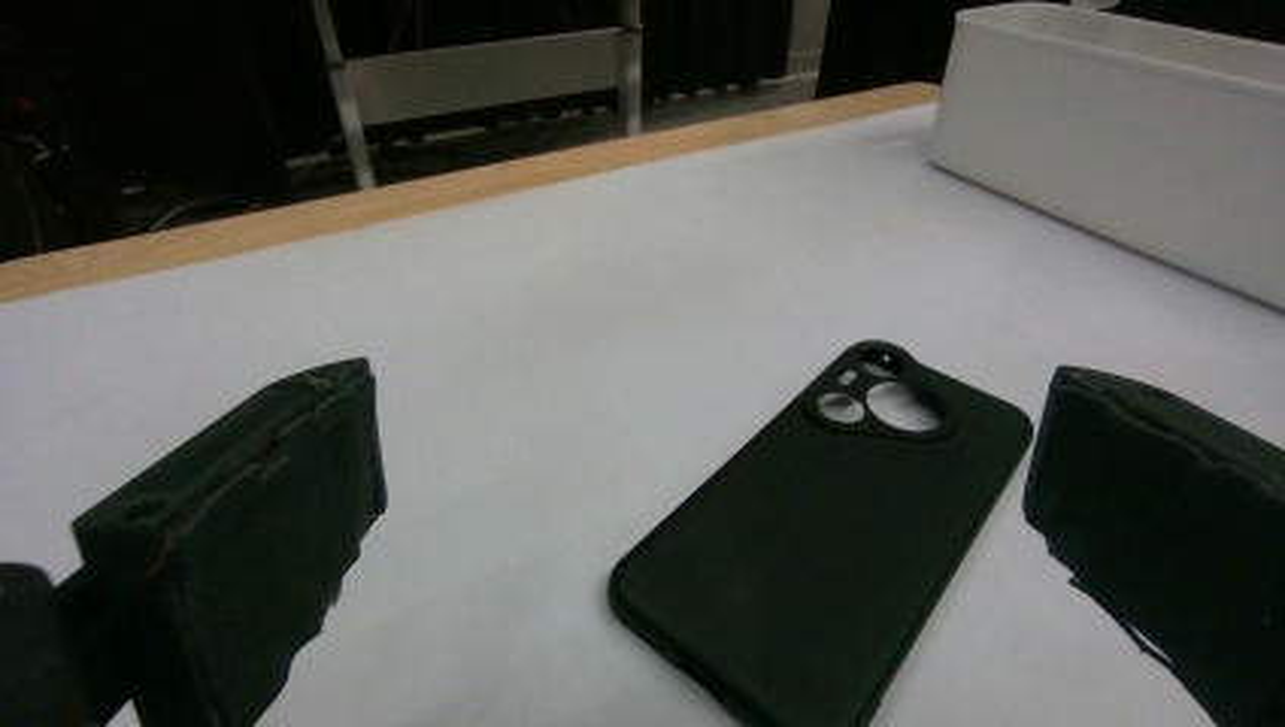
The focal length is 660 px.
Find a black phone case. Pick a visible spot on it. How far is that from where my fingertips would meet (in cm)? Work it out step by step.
Where the fingertips would meet: at (698, 408), depth ≈ 11.4 cm
Black phone case: at (825, 531), depth ≈ 20.5 cm
Ahead = object depth - fingertip depth = 20.5 - 11.4 = 9.1 cm
Right of the fingertips ≈ 4.7 cm
Down from the fingertips ≈ 4.5 cm
Straight-line distance = √(ahead² + right² + down²) = √(9.1² + 4.7² + 4.5²) = 11.2 cm
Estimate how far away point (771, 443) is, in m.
0.234
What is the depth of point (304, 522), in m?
0.072
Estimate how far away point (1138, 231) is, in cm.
36.0
